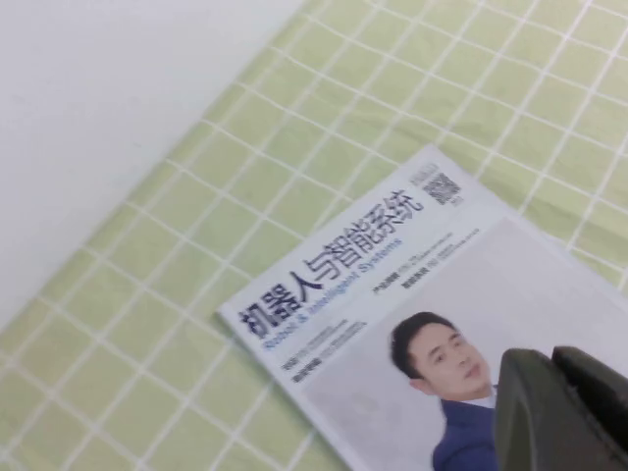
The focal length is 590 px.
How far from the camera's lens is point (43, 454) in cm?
42.3

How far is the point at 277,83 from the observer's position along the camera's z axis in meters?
0.552

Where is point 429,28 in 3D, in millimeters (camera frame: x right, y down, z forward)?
(113, -205, 569)

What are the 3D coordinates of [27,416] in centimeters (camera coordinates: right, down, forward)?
(-20.7, 12.7, 43.7)

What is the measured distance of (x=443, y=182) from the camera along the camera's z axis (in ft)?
1.583

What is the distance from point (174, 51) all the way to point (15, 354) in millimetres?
261

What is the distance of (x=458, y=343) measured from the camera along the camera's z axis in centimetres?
41.5

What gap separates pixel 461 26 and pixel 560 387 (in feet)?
1.760

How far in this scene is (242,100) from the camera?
0.539 metres

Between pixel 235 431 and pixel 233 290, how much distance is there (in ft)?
0.343

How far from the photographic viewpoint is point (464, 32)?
562mm

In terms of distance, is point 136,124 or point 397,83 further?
point 397,83

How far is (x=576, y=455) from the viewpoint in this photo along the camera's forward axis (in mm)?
75

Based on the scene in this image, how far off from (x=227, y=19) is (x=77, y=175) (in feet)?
0.524

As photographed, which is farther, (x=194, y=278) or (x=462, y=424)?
(x=194, y=278)

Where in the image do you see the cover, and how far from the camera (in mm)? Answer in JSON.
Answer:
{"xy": [393, 285], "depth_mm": 442}

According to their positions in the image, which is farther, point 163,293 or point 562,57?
point 562,57

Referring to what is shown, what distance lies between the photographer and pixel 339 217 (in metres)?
0.477
